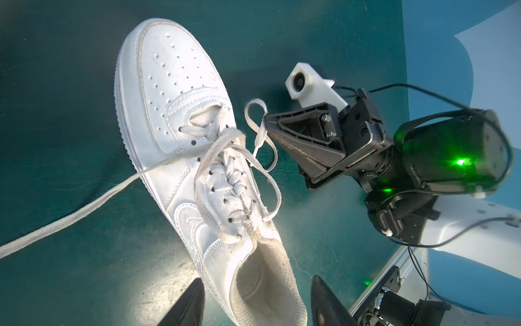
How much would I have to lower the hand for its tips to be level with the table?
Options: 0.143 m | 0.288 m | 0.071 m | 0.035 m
0.143 m

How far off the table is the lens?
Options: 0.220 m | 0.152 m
0.220 m

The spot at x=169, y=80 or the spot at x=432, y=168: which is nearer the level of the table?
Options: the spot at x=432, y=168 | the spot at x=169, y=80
the spot at x=169, y=80

